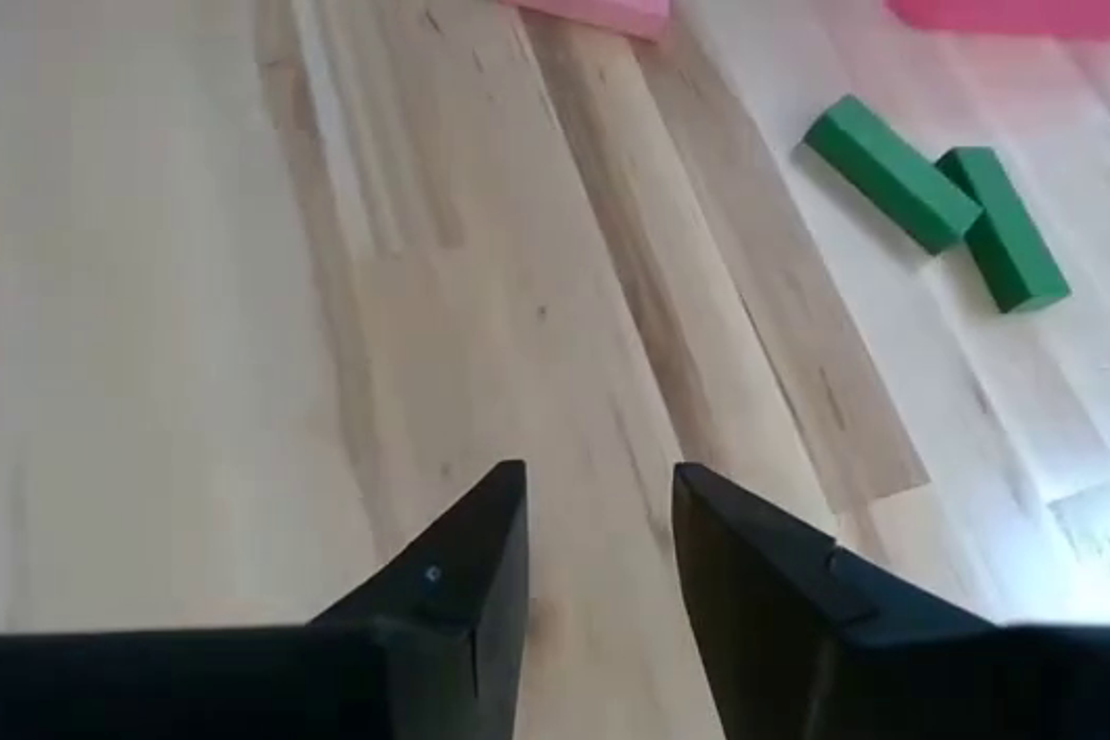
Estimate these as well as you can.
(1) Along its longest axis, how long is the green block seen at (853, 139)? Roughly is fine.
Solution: Around 7 cm
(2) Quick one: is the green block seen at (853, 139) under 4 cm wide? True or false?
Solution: True
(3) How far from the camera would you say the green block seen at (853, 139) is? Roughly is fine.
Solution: Around 28 cm
